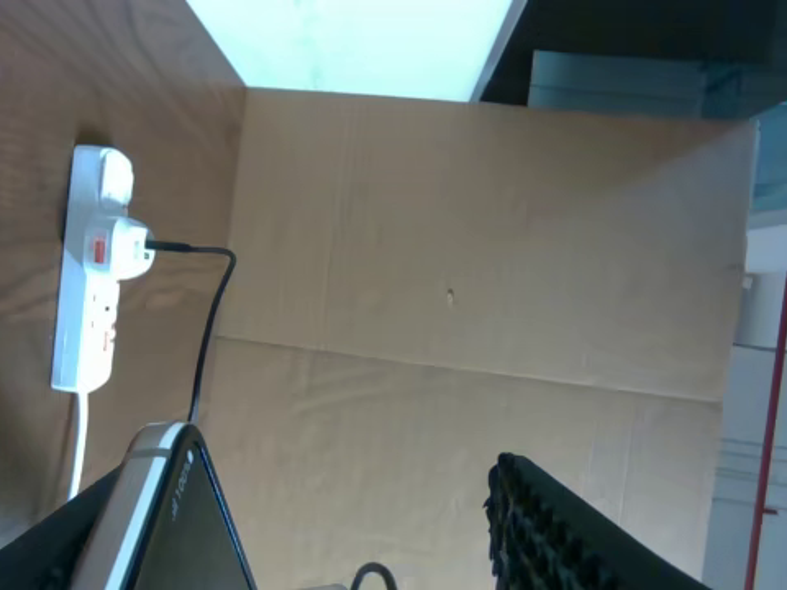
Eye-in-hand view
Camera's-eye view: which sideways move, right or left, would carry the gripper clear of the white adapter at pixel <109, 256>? Right.
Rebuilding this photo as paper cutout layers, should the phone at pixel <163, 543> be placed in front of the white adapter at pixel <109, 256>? Yes.
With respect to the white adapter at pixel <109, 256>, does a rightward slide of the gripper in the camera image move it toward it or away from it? Away from it.
